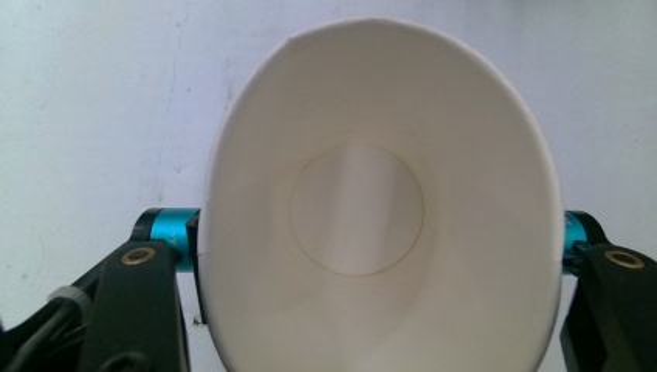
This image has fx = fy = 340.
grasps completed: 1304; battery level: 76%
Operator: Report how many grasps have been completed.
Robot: 1304 grasps
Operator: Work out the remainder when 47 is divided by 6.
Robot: 5
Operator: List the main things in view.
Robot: cup, gripper jaws, cable, white surface
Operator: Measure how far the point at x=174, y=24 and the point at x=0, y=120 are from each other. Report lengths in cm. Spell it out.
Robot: thirteen centimetres
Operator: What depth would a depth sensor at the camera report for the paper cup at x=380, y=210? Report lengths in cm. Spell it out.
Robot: eleven centimetres
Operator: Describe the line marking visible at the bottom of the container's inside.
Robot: a thin brownish ring
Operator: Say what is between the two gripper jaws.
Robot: a white cup
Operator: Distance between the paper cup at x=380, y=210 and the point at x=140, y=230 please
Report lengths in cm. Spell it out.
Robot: seven centimetres
